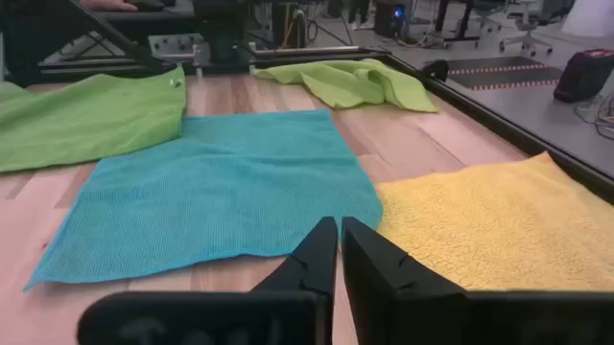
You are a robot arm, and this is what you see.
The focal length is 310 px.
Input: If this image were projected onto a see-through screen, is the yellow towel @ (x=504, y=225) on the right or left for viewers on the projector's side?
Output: Right
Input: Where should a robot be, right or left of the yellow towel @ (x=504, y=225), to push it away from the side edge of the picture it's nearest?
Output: Right
